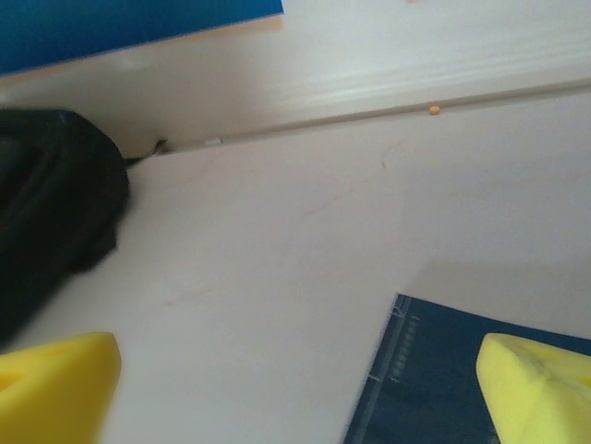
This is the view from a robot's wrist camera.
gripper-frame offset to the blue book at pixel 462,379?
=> right: 10.4 cm, down: 11.8 cm and forward: 9.0 cm
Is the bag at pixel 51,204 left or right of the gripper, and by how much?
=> left: 23.4 cm
